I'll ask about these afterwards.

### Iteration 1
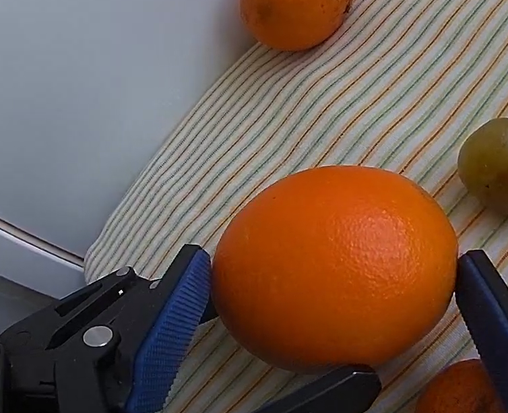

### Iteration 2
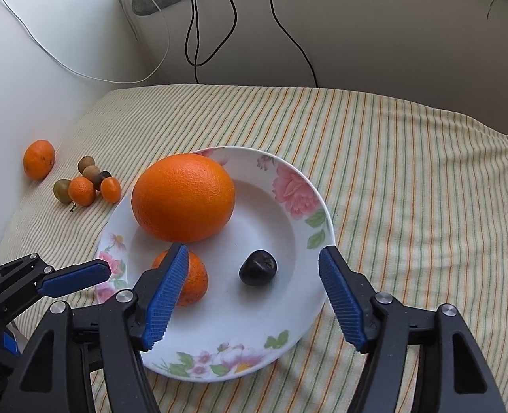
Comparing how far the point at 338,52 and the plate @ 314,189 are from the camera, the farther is the point at 338,52.
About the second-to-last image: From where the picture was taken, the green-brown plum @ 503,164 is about 11.2 centimeters away.
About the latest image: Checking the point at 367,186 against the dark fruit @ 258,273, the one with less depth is the dark fruit @ 258,273.
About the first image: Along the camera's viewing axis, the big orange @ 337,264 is 9.6 centimeters out.
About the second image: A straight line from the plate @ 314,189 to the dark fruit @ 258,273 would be 6.5 centimeters long.
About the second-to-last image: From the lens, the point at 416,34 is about 18.5 centimeters away.
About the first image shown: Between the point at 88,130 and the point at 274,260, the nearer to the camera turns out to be the point at 274,260.
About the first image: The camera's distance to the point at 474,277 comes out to 9.4 centimeters.
